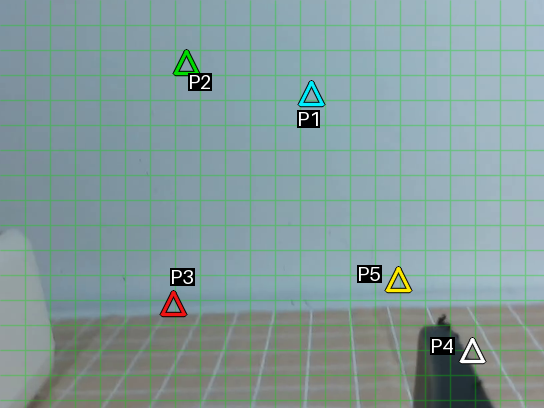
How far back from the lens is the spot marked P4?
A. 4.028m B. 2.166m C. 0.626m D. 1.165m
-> C.
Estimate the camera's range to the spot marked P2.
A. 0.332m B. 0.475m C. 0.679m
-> C.
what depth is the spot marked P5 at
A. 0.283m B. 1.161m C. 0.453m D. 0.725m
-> D.
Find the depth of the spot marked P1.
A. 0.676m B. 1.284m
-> A.
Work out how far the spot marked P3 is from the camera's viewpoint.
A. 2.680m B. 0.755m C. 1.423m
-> B.
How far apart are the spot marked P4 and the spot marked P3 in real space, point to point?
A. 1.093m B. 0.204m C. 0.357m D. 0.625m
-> C.
